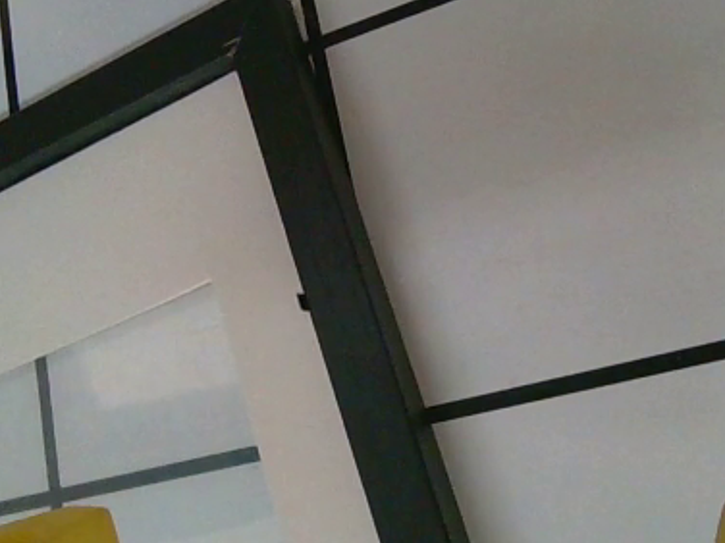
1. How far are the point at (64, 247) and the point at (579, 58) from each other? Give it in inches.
About 5.9 in.
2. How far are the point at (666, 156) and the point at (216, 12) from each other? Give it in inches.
About 4.6 in.
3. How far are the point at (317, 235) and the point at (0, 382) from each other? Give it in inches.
About 4.3 in.
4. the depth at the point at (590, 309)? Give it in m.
About 0.167 m.
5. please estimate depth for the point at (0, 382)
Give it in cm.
About 22.2 cm.
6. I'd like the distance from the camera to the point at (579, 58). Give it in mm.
About 175 mm.
